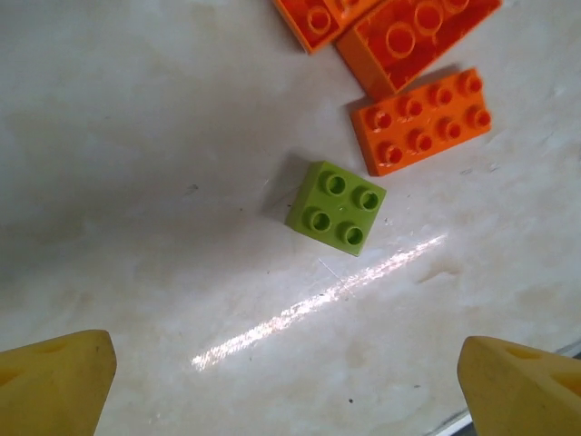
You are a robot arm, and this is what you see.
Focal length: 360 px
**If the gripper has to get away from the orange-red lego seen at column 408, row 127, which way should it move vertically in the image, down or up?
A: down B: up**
A

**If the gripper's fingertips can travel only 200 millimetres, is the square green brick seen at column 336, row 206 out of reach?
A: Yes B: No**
B

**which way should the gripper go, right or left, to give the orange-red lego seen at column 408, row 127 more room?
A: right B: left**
B

